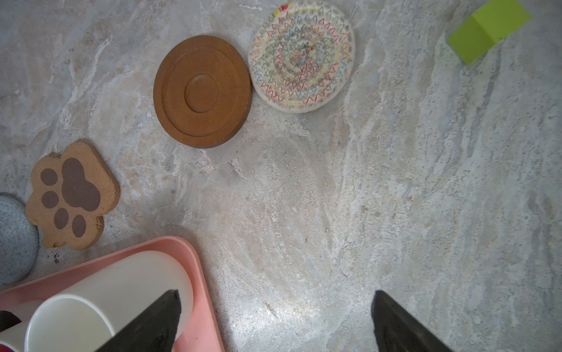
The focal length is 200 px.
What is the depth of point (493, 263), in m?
0.18
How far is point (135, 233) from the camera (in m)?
0.23
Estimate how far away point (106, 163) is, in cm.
23.6
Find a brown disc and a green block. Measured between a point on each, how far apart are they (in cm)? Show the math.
Brown disc: at (202, 82), depth ≈ 21.5 cm
Green block: at (496, 20), depth ≈ 15.5 cm
Gap in the image plane ≈ 25.2 cm
Depth gap = 21.5 - 15.5 = 6.0 cm
Straight-line distance = sqrt(gap in the image plane^2 + depth gap^2) = sqrt(25.2^2 + 6.0^2) = 25.9 cm
